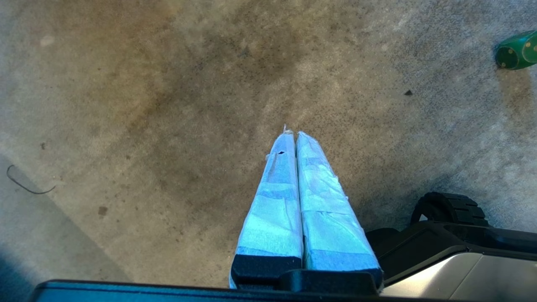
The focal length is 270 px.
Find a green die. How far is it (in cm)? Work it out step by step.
Location: (516, 56)
Edge pixels: (513, 36), (522, 68)
Size in the image = sqrt((522 - 513)^2 + (68 - 36)^2) = 33 px
Real size ≈ 5.7 cm
Depth = focal length * real size / size in the image = 270 * 5.7 / 33 = 46.6 cm
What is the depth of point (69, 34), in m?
0.493
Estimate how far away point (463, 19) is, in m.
0.476
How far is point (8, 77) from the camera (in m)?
0.513
